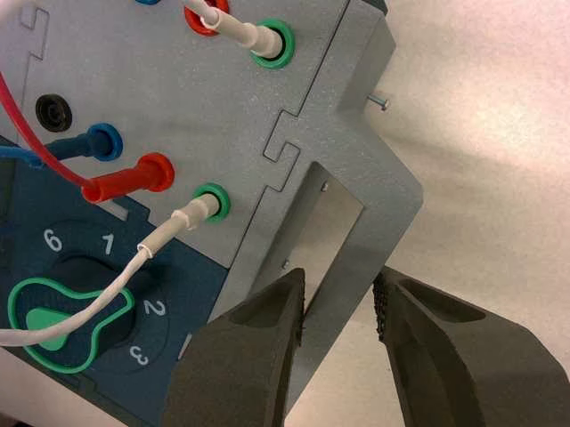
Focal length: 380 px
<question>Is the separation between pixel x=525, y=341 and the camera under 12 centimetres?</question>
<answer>Yes.</answer>
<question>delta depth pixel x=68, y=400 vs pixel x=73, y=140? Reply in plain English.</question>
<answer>23 centimetres behind.</answer>
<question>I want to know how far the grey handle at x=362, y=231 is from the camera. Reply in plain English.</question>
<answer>The camera is 11 centimetres from the grey handle at x=362, y=231.</answer>
